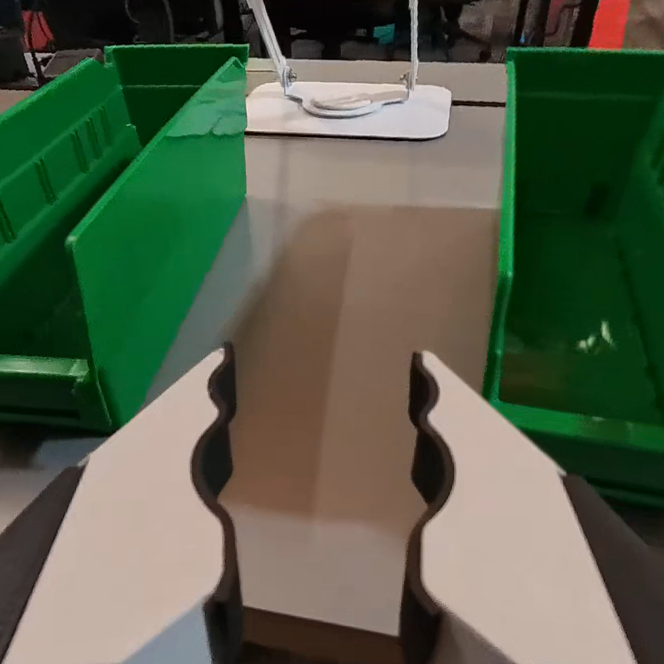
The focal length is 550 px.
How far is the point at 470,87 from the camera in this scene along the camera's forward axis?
0.681 meters

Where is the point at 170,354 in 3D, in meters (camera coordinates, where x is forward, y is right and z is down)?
(0.301, -0.090, 0.016)

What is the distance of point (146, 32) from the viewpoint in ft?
6.389

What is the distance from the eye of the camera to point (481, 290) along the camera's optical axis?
1.135ft

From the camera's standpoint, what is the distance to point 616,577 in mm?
70

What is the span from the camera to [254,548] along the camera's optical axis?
8.05 inches

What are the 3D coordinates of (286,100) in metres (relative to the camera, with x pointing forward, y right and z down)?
(0.649, -0.052, -0.248)

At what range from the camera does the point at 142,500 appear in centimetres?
8.2

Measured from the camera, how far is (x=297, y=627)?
185 millimetres

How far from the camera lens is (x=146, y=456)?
0.092 meters

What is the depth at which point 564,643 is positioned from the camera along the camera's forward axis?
61mm

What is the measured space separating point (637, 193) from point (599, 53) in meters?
0.088

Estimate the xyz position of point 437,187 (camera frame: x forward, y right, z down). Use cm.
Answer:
(46.6, 8.5, -11.1)

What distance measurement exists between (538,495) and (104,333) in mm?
183
